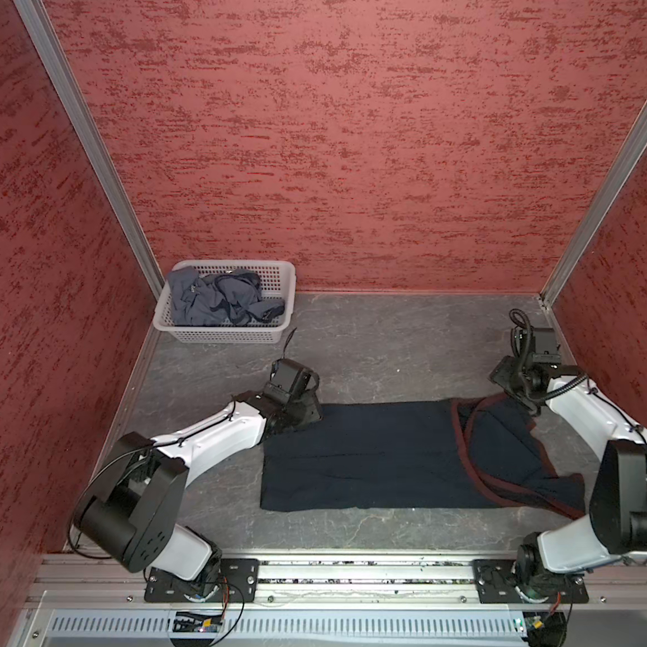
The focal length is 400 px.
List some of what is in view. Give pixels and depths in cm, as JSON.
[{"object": "navy tank top red trim", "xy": [446, 453], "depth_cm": 89.2}, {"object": "white plastic laundry basket", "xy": [199, 301], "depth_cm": 110.1}, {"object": "aluminium front rail", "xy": [344, 586], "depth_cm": 76.0}, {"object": "white slotted cable duct", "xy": [243, 626], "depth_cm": 71.3}, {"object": "grey-blue tank top in basket", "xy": [196, 297], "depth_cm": 111.2}]
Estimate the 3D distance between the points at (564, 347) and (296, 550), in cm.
92.5
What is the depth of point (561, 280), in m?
1.216
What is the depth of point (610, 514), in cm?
47.6
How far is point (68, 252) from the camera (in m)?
0.846
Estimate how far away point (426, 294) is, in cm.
126.8
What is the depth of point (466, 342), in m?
1.133
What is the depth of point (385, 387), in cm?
103.7
